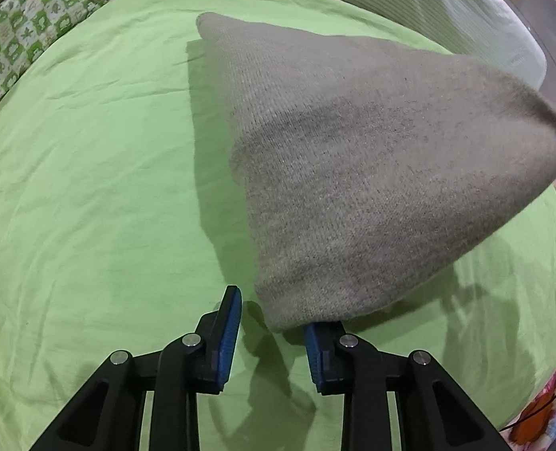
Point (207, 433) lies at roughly 101 mm from the camera.
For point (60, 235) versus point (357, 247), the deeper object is point (60, 235).
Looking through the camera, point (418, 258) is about 85 mm away.
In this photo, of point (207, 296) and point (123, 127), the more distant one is point (123, 127).
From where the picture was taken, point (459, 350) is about 145 mm away.
